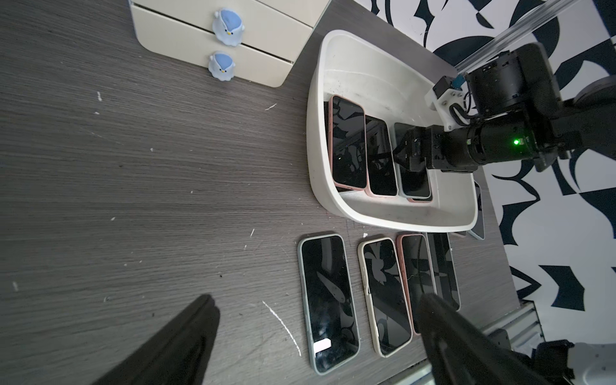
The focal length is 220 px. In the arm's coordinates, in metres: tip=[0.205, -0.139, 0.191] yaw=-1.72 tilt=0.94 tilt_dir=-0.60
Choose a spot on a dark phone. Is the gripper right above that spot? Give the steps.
Dark phone: at (381, 174)
Spot straight below the gripper: (232, 284)
Gap right in the picture ≈ 0.235 m
Gap up in the picture ≈ 0.165 m
Picture right, in the arm's axes = (cos(yaw), sin(yaw)) = (cos(-1.72), sin(-1.72)) = (-0.149, -0.989)
Picture up, in the arm's axes = (-sin(yaw), cos(yaw)) = (0.989, -0.149)
Move = gap right * picture right + gap up * picture up = 0.235 * (-0.149, -0.989) + 0.165 * (0.989, -0.149) = (0.128, -0.257) m
New position = tip + move = (0.205, -0.139) + (0.128, -0.257) = (0.333, -0.396) m
Distance to move = sqrt(0.128^2 + (-0.257)^2) = 0.287 m
Lined up (within 0.02 m)? 0.287 >= 0.02, so no
